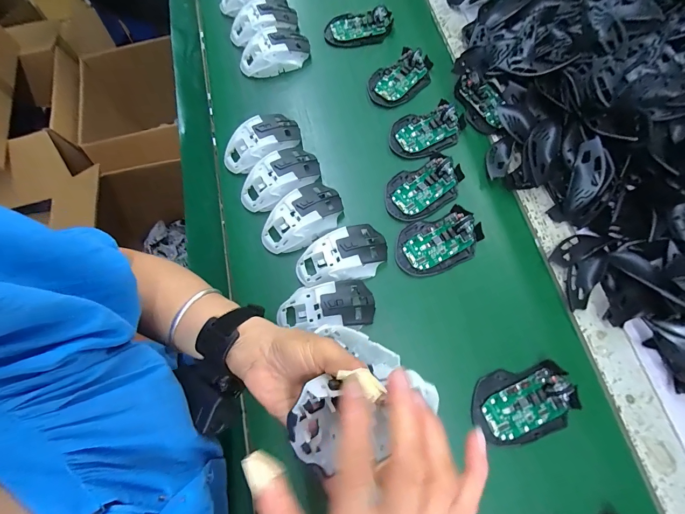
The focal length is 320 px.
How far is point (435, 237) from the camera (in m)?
0.39
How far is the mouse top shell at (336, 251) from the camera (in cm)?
39.9
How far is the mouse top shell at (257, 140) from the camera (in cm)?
46.3
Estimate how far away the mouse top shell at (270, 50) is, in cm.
51.9
